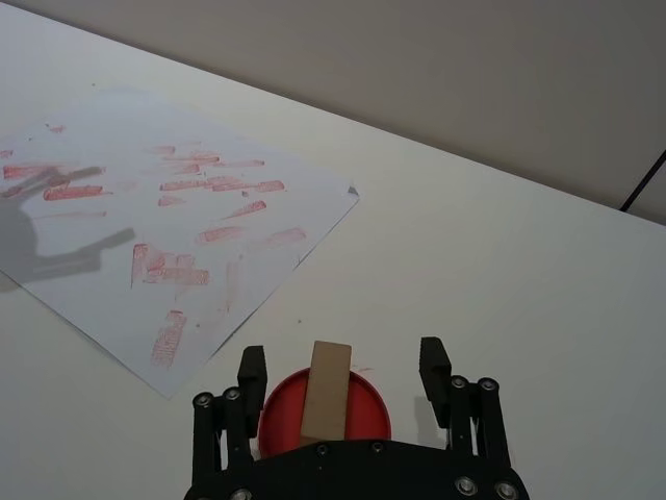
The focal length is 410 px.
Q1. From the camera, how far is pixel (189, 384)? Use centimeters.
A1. 22.4

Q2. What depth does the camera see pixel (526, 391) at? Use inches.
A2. 9.2

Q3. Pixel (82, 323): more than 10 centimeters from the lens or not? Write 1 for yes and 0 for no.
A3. 1

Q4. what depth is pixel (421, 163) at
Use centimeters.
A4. 36.5

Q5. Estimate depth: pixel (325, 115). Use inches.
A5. 16.1

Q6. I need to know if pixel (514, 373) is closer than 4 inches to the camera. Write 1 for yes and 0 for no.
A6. 0

